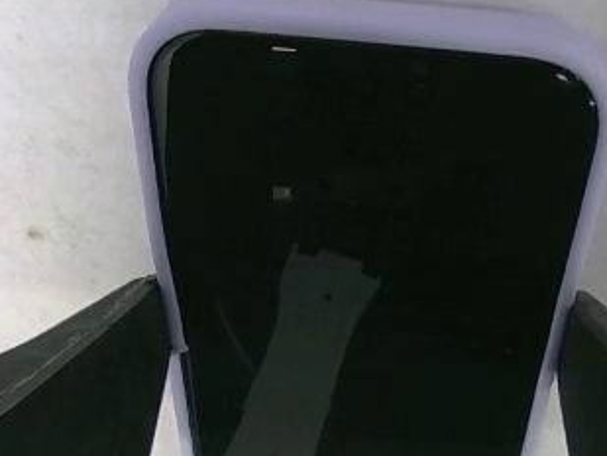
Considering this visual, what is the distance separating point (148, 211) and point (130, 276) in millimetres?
26

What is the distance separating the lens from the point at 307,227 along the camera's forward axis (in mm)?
133

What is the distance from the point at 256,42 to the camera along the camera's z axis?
11.6 centimetres

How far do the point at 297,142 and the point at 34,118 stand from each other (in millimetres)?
51

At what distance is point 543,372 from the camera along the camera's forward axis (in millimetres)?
143

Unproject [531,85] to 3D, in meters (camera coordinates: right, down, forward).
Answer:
(0.034, -0.021, 0.112)

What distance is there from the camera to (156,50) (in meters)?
0.12

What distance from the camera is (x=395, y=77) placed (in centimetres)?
11.5

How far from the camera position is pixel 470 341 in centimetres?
14.1

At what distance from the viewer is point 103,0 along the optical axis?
128 millimetres

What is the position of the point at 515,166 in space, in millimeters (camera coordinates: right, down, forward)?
(34, -10, 119)

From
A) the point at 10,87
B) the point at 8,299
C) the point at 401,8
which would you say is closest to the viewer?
the point at 401,8

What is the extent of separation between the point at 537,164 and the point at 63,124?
0.08 meters

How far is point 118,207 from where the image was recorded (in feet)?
0.50

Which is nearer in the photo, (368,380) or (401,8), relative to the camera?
(401,8)

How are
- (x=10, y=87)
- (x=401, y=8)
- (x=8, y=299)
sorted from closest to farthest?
(x=401, y=8)
(x=10, y=87)
(x=8, y=299)

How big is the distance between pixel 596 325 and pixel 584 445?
0.066ft

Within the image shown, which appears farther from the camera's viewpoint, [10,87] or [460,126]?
[10,87]

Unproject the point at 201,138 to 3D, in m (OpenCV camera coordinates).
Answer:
(-0.016, -0.015, 0.128)

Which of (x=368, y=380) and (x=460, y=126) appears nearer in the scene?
(x=460, y=126)

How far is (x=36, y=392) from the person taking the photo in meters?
0.10

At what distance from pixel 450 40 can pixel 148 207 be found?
6.1cm

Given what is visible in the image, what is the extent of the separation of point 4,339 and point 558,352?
119 millimetres
